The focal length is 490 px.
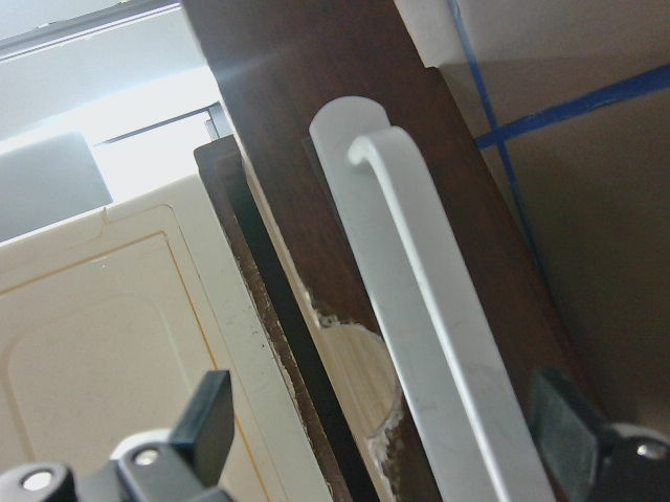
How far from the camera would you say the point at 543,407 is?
0.132 meters

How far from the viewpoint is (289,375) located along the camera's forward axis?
339 millimetres

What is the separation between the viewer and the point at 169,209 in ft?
1.178

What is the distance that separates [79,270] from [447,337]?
30.3 cm

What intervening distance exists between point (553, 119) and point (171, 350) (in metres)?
0.292

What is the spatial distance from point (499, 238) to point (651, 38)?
0.109 metres

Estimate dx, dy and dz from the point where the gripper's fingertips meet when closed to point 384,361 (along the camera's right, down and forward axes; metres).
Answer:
(0.006, 0.007, 0.042)

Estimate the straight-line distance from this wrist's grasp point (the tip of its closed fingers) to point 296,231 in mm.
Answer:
75

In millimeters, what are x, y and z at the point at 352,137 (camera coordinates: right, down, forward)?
(3, -38, 166)

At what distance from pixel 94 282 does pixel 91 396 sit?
3.07 inches

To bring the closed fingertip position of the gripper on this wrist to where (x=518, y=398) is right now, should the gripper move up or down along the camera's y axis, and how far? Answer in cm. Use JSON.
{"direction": "down", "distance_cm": 3.6}

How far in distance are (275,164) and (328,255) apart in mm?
45

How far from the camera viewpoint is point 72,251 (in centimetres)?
34.7

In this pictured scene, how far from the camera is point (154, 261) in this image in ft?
1.152

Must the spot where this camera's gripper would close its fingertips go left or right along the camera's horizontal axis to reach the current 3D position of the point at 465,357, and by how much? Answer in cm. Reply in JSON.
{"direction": "right", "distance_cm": 2.1}

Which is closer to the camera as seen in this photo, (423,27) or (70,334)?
(70,334)

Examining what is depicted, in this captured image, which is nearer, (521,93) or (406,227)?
(406,227)

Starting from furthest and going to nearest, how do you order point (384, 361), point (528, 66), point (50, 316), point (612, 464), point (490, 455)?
1. point (50, 316)
2. point (528, 66)
3. point (384, 361)
4. point (490, 455)
5. point (612, 464)

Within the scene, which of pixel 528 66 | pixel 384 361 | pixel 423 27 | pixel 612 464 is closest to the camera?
pixel 612 464

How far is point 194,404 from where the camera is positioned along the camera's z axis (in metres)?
0.120

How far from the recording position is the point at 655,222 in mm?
253

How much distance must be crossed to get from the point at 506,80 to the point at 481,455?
0.841ft

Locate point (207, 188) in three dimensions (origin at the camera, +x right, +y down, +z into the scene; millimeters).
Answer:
(-99, -44, 359)

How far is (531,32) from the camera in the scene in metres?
0.283

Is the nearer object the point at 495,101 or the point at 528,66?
the point at 528,66

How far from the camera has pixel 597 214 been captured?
292 mm

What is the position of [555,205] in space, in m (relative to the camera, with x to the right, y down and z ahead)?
(0.141, -0.029, 0.326)
